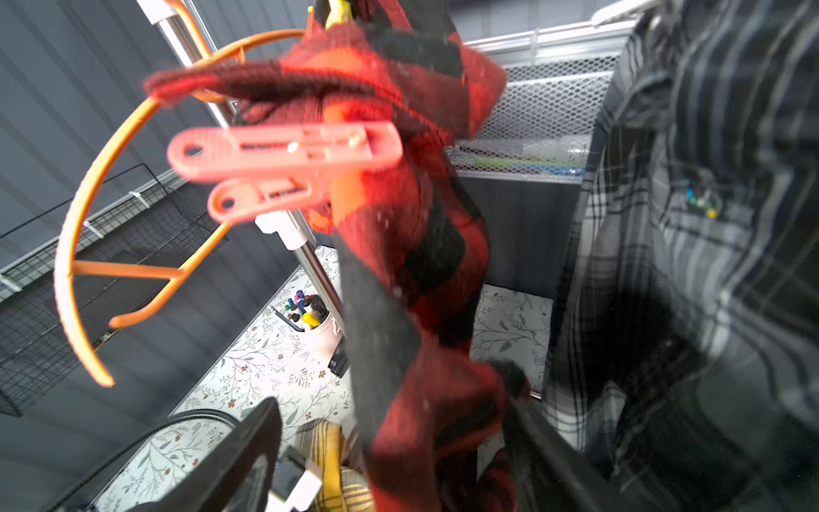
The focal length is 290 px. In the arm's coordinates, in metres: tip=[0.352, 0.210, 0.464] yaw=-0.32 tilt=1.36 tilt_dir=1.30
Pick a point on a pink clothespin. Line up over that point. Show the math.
Pink clothespin: at (284, 163)
Going straight down, the gripper lands at: (398, 415)
Gap right in the image ≈ -0.012 m
Gap up in the image ≈ 0.028 m
Image right, in the arm's axes = (cos(yaw), sin(yaw)) = (cos(-0.32), sin(-0.32)) = (0.949, -0.315)
Image up, in the arm's axes = (-sin(yaw), cos(yaw)) = (0.315, 0.949)
Move = gap right · image right + gap up · image up = -0.012 · (0.949, -0.315) + 0.028 · (0.315, 0.949) = (-0.003, 0.030) m
Target = tip + move = (0.352, 0.210) + (-0.003, 0.030) = (0.349, 0.240) m
Length of the move = √((-0.003)² + 0.030²) = 0.030 m
Lined up to begin with (within 0.02 m)? 0.030 ≥ 0.02, so no
